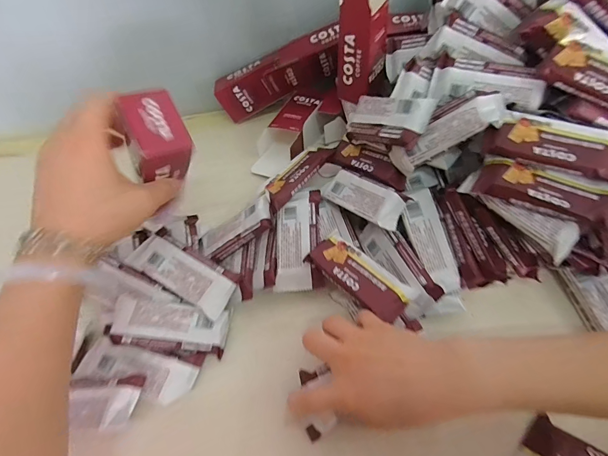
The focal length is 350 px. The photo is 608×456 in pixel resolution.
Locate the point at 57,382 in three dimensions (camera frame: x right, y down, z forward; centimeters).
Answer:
(-15.6, 9.9, 23.1)

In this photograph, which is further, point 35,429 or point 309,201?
point 309,201

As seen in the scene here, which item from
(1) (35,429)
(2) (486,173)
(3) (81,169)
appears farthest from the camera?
(2) (486,173)

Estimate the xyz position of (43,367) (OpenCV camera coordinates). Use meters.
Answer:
(-0.159, 0.087, 0.224)

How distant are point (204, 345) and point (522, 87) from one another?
0.40 m

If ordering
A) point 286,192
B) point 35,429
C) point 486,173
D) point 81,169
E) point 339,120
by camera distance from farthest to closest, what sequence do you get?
point 339,120 → point 286,192 → point 486,173 → point 81,169 → point 35,429

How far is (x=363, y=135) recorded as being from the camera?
0.39 m

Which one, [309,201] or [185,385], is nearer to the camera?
[185,385]

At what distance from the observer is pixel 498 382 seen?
0.23 m

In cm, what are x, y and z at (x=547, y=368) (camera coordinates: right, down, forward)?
(17.5, 10.1, 23.1)

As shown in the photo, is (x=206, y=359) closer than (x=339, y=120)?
Yes

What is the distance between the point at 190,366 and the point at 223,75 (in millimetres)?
417

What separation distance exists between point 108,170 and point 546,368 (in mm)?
347

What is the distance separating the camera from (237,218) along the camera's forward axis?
40.4cm

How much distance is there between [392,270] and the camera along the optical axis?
362 mm

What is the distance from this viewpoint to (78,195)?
0.25 metres

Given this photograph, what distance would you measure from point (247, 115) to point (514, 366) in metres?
0.48

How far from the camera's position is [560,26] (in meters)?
0.32

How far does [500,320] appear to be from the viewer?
33.5 cm

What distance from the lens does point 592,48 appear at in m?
0.30

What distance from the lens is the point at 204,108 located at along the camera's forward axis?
58.5 centimetres

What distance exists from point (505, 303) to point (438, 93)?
23.1 cm

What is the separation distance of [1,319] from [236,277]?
191 millimetres
